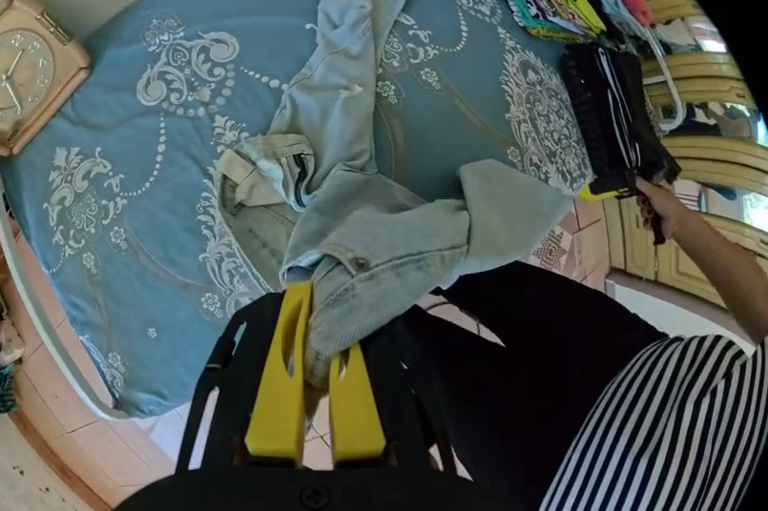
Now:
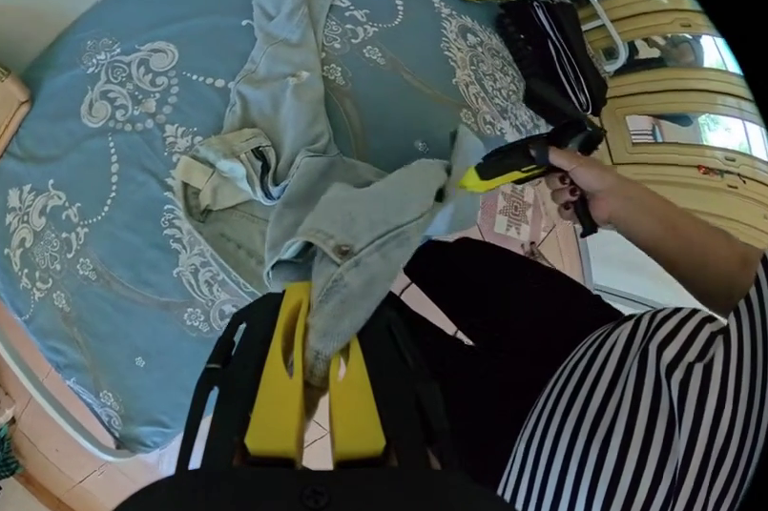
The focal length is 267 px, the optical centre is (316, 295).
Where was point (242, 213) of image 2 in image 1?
[274, 213]
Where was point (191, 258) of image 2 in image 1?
[218, 247]
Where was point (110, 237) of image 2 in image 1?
[146, 212]
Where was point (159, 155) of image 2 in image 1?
[205, 144]
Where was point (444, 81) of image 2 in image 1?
[496, 115]
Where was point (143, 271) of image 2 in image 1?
[172, 250]
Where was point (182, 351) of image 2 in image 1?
[194, 331]
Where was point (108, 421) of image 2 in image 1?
[111, 381]
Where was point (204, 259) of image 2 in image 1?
[230, 250]
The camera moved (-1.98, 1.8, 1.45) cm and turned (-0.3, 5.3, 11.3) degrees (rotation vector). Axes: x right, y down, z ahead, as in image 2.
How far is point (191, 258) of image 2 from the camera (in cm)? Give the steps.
Same point in image 1: (218, 247)
Lens distortion: too large to triangulate
Estimated depth ≈ 53.7 cm
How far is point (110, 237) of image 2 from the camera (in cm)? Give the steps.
Same point in image 1: (146, 212)
Lens distortion: too large to triangulate
Estimated depth ≈ 49.2 cm
